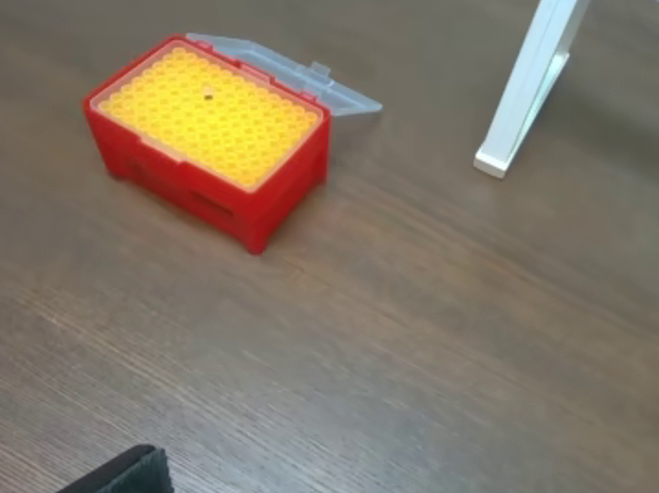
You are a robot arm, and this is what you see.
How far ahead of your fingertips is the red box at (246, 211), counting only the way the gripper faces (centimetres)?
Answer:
24.2
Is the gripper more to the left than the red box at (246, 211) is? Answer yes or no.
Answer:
No
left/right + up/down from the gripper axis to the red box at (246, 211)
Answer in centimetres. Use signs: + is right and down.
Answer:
(-10.4, 6.0)
